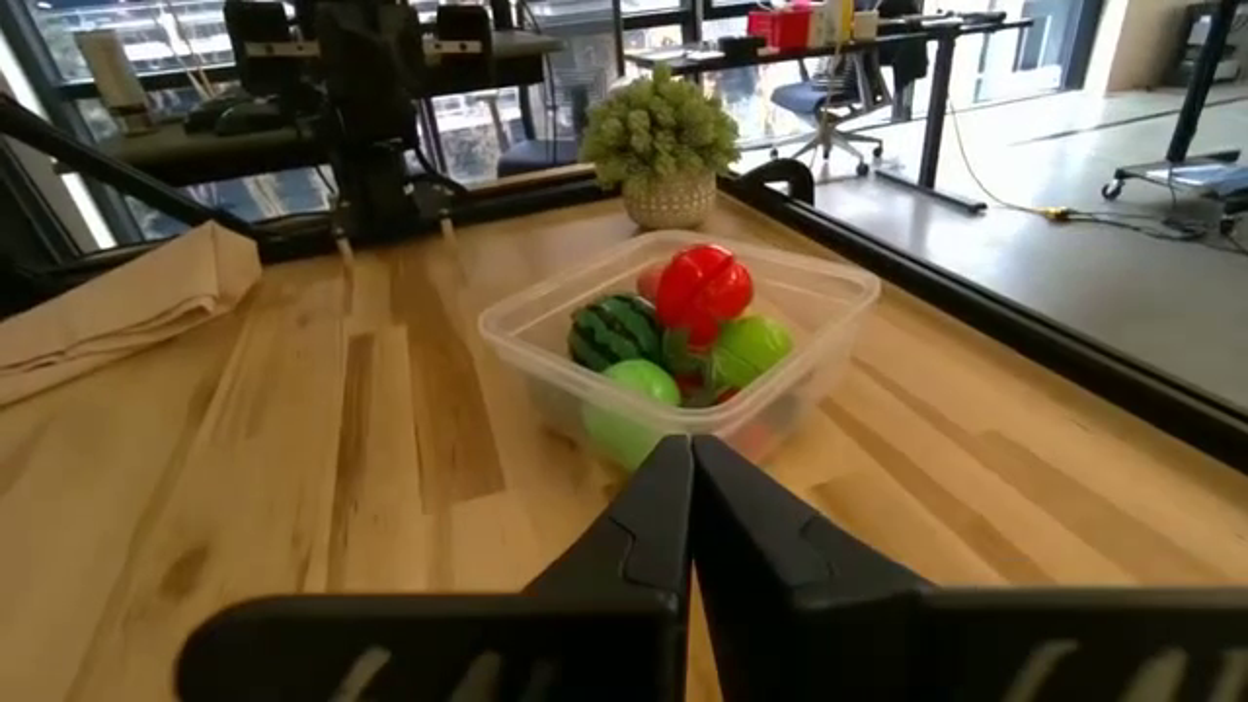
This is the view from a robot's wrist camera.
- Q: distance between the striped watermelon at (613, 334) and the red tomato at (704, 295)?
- 5.5 centimeters
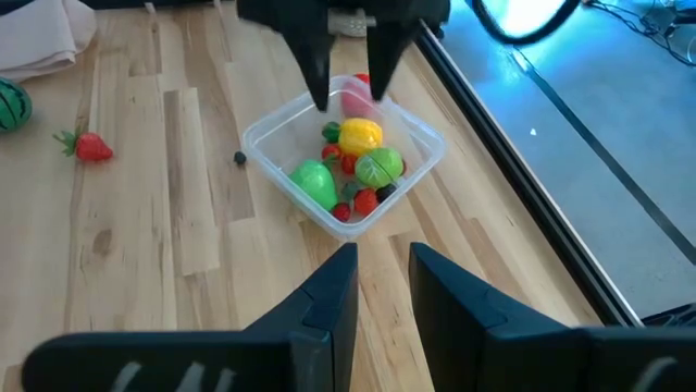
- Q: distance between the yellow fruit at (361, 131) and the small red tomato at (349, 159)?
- 3.6 centimeters
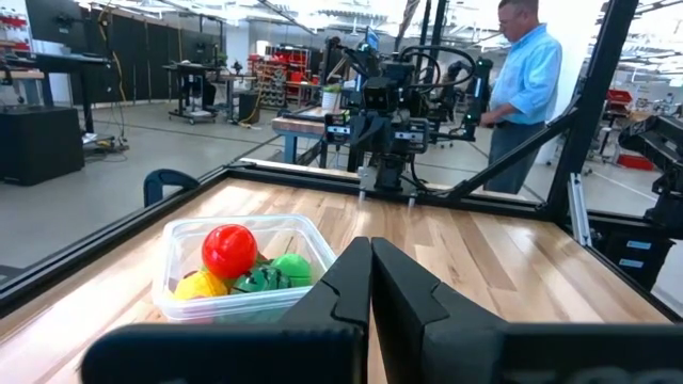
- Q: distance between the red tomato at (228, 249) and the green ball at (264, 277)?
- 4.5 centimeters
